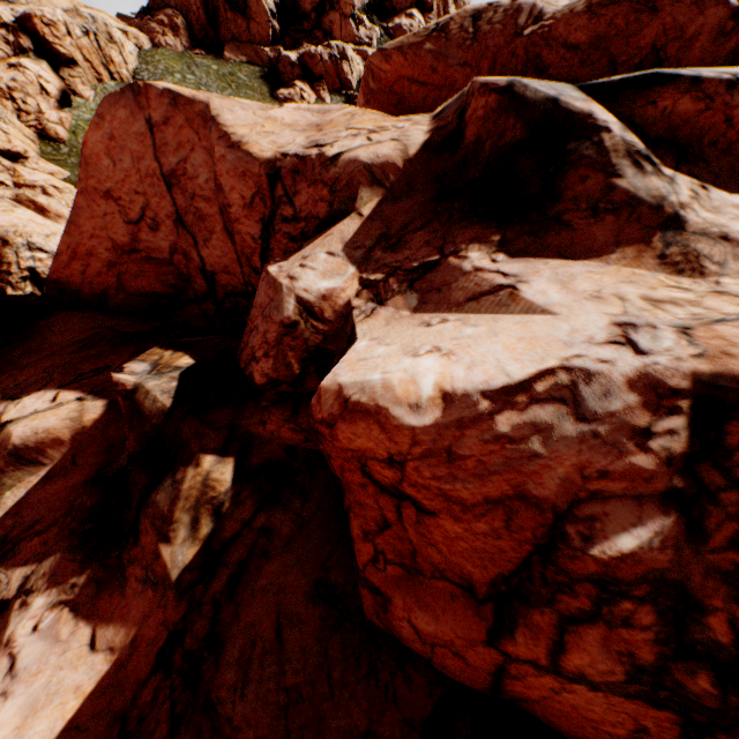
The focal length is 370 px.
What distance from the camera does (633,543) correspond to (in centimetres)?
564

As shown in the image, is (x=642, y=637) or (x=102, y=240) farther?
(x=102, y=240)

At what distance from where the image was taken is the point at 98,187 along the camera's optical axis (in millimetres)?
19391

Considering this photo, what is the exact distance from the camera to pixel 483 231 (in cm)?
1160

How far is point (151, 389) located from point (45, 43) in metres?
48.6

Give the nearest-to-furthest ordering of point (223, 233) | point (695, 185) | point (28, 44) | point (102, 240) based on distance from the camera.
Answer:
point (695, 185) < point (223, 233) < point (102, 240) < point (28, 44)

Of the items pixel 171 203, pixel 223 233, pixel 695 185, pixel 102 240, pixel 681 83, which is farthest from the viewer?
pixel 102 240

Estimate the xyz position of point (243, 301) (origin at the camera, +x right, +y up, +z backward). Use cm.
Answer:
(-635, 339, -1856)

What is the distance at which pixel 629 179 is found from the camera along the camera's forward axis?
10391 millimetres

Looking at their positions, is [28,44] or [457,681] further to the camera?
[28,44]

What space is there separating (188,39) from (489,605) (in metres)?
70.1

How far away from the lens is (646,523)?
5754 millimetres

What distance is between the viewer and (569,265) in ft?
32.7

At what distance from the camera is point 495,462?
21.0ft

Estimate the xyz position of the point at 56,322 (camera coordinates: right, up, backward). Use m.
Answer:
(-15.62, 2.33, -18.41)

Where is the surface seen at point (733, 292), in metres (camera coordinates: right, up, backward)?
(7.77, 1.64, -7.88)

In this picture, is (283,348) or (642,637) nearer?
(642,637)

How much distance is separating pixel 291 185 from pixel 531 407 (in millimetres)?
13245

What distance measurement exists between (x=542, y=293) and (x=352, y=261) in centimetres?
588

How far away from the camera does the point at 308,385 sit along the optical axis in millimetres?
11086

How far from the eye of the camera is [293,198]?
15.0 metres

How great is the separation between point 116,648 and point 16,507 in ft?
23.1

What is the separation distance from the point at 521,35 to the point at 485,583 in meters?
22.3
